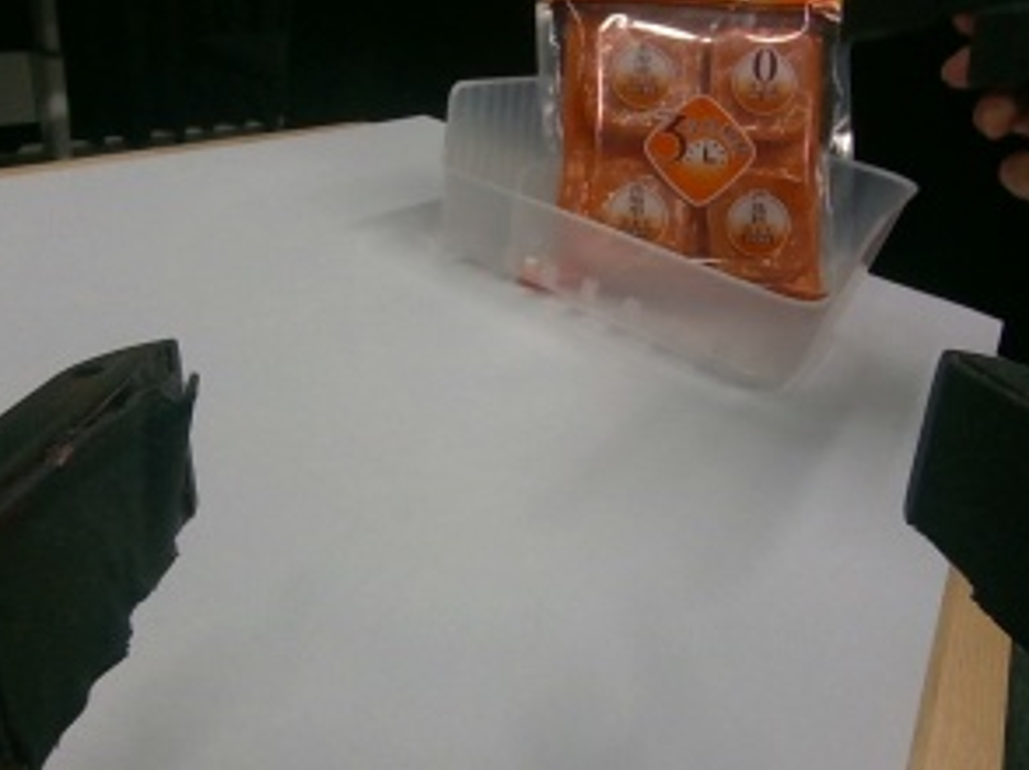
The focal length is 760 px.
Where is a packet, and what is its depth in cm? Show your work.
Pixel: (694, 57)
Endpoints: (547, 115), (848, 115)
Size in pixels = 848 - 547 = 301 px
Real size ≈ 16.4 cm
Depth = focal length * real size / size in pixels = 760 * 16.4 / 301 = 41.4 cm
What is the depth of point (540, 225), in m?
0.40
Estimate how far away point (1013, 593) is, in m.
0.08
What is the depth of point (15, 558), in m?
0.06
